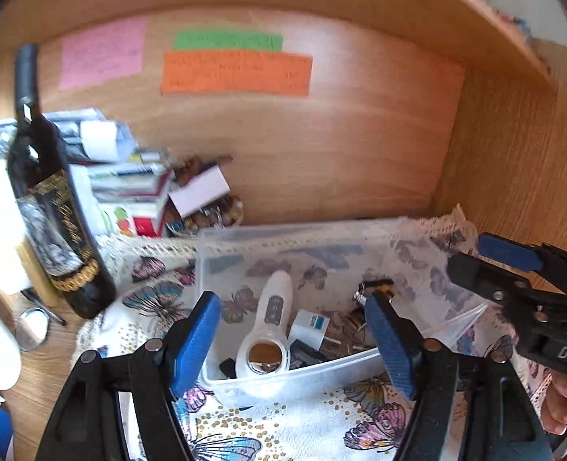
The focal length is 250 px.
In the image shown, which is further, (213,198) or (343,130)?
(343,130)

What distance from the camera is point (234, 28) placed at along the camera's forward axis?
239 millimetres

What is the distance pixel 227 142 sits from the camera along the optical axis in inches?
13.17

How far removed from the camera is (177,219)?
0.295 metres

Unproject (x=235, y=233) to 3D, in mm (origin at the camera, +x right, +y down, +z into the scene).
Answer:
(-52, 4, 265)

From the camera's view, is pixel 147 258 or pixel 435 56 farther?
pixel 435 56

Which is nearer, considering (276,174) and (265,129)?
(265,129)

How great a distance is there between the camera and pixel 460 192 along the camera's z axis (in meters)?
0.390

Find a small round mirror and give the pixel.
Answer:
[32, 328]

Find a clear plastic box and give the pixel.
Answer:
(282, 386)

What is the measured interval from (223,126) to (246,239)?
6.40 inches

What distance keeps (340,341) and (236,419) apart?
0.126 m

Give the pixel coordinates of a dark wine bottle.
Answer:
(52, 213)

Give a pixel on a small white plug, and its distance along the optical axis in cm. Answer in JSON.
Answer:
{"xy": [310, 326], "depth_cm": 19.4}

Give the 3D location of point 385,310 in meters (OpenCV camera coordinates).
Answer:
(0.043, 0.034, 0.094)

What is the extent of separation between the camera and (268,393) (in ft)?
0.503

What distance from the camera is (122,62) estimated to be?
8.76 inches

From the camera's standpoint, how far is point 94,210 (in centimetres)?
20.7

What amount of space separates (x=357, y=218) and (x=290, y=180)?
16.0 centimetres

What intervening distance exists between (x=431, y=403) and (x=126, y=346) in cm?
25.0

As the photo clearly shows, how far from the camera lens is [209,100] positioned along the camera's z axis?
0.294 meters

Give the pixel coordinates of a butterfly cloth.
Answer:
(302,447)
